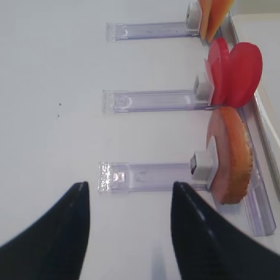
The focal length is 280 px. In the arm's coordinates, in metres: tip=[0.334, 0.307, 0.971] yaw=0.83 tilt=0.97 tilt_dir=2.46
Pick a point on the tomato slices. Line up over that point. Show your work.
Tomato slices: at (235, 73)
Spot straight below the gripper: (146, 267)
Gap right in the picture ≈ 0.118 m
Gap up in the picture ≈ 0.200 m
Picture right, in the arm's axes = (cos(yaw), sin(yaw)) = (cos(0.83), sin(0.83)) = (0.675, 0.738)
Picture up, in the arm's axes = (-sin(yaw), cos(yaw)) = (-0.738, 0.675)
Move = gap right × picture right + gap up × picture up = 0.118 × (0.675, 0.738) + 0.200 × (-0.738, 0.675) = (-0.068, 0.222) m
Goal = tip + move = (0.334, 0.307) + (-0.068, 0.222) = (0.266, 0.529) m
Distance to move = √((-0.068)² + 0.222²) = 0.232 m
Lined up before moving (within 0.02 m)? 0.232 ≥ 0.02, so no
